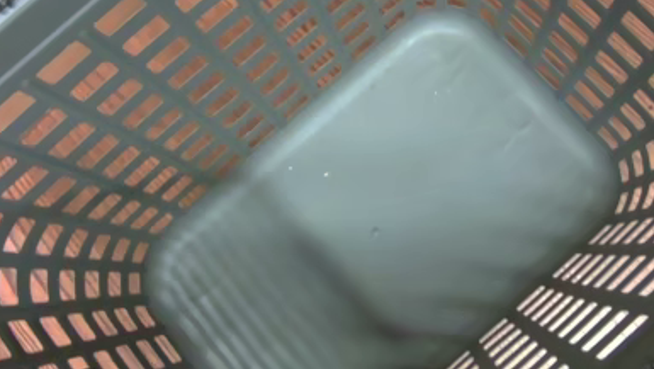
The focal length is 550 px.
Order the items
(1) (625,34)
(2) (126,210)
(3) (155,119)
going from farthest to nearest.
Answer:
(2) (126,210) → (3) (155,119) → (1) (625,34)

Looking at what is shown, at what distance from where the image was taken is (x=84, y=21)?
27.4 cm

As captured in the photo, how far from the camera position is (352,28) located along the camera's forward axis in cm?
41.6

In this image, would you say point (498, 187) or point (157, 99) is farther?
point (498, 187)

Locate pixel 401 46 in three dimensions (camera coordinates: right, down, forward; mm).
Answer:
(64, -115, 463)

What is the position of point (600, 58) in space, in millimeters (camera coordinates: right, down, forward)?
(178, -82, 343)

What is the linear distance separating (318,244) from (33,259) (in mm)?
196

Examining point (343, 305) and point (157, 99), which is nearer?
point (157, 99)

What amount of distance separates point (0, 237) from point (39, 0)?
153 millimetres

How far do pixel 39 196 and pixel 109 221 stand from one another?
0.062m

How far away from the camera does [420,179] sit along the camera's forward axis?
0.445m

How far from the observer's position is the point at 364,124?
0.461m

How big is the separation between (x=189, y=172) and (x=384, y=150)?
153 millimetres

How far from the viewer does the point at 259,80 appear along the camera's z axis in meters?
0.394

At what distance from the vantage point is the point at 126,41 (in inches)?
11.95

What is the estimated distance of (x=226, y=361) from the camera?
0.454m

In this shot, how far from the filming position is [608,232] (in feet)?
1.221

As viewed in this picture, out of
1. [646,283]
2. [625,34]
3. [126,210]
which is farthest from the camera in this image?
[126,210]

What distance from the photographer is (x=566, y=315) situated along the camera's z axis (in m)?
0.296

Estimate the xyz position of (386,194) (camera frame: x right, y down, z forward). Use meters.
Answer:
(0.050, 0.009, 0.448)

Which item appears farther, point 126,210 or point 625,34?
point 126,210

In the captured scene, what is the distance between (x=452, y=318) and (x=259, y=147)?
20.8 centimetres

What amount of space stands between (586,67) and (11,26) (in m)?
0.327
